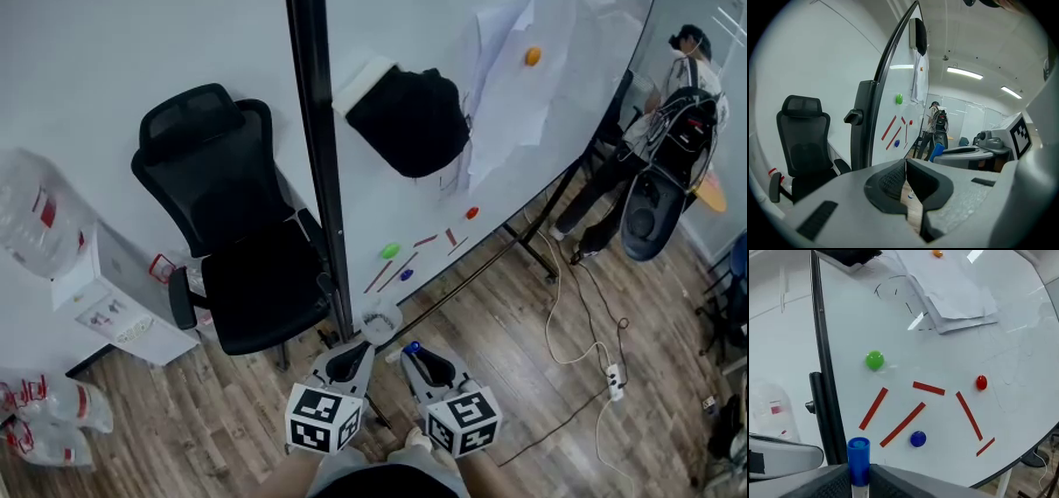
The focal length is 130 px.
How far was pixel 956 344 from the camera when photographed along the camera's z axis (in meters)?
0.275

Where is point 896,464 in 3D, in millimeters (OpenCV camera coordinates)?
(-5, 163, 208)

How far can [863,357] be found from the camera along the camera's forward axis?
216mm

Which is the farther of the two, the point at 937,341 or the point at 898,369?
the point at 937,341

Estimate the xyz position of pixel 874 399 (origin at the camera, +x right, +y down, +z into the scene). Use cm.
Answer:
(-4.7, 4.2, 21.2)

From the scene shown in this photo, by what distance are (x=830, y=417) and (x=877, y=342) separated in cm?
15.1

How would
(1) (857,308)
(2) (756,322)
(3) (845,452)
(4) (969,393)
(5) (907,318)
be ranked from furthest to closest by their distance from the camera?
(2) (756,322), (4) (969,393), (5) (907,318), (1) (857,308), (3) (845,452)

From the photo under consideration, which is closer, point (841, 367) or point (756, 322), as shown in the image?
point (841, 367)

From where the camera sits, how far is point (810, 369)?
0.942m

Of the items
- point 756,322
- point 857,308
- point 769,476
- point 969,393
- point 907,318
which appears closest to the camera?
point 769,476

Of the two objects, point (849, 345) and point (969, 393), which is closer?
point (849, 345)

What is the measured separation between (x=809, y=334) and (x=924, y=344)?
116.4 cm

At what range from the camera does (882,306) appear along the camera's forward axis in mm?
239

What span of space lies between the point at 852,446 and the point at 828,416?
4.94 inches

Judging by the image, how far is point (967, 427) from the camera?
10.31 inches

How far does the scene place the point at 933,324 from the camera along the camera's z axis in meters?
0.265

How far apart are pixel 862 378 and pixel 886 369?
4.3 centimetres

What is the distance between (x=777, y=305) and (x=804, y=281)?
0.385 metres

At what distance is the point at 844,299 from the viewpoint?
0.720ft

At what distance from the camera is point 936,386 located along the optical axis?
249mm

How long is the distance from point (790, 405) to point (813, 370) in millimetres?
388

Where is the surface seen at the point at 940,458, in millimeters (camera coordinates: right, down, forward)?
(81, 159, 236)

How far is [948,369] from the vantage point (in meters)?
0.262
